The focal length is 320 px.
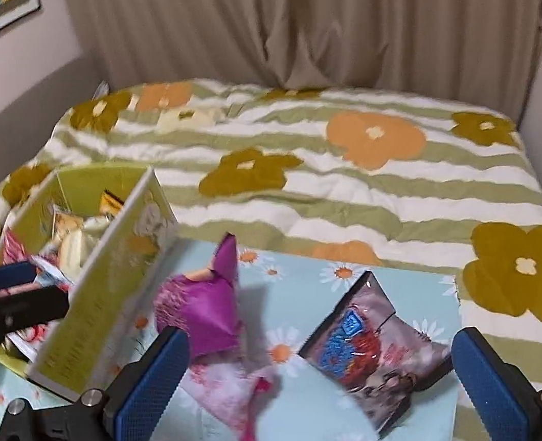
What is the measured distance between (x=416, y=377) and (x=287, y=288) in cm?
19.3

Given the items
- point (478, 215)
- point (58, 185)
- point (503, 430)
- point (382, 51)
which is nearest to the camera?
point (503, 430)

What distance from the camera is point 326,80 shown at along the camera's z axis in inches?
44.57

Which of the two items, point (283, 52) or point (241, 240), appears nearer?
point (241, 240)

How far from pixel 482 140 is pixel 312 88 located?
0.672 m

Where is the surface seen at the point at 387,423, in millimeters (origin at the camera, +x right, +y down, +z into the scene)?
(97, 180, 222)

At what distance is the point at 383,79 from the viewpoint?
1158mm

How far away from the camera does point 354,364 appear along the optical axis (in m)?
0.225

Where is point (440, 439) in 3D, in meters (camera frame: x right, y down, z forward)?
(0.150, 0.203, 0.207)

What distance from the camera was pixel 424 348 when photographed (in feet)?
0.715

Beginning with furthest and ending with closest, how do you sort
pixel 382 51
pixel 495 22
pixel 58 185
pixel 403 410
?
pixel 382 51
pixel 495 22
pixel 58 185
pixel 403 410

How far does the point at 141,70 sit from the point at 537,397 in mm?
1772

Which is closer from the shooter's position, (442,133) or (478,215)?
(478,215)

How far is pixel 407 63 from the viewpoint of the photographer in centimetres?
106.9

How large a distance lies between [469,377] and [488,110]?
1230 millimetres

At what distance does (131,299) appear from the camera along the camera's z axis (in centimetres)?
37.0

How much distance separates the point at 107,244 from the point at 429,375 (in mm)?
341

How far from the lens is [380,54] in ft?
3.572

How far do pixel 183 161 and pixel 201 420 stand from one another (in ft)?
2.723

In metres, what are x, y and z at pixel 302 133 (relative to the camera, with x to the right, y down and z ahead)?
(0.091, -0.260, 0.917)

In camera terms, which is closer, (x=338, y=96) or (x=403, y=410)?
(x=403, y=410)

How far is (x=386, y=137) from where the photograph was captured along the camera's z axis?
0.819 metres

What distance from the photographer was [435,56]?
998 millimetres
